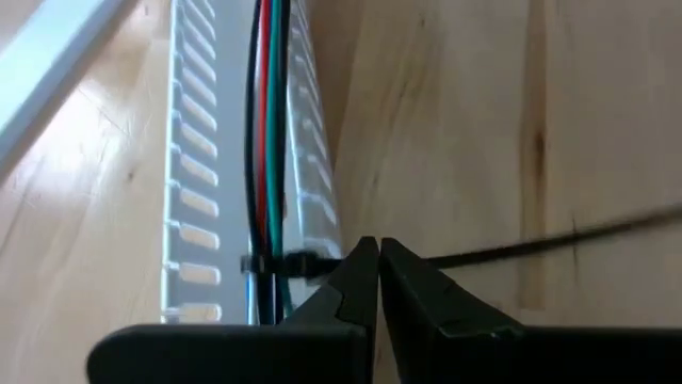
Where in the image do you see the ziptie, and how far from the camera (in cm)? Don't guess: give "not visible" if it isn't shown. (533, 245), 12.9cm
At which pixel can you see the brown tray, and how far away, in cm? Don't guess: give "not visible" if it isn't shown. not visible
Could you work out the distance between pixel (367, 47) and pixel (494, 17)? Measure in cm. It comes to 6.2cm.
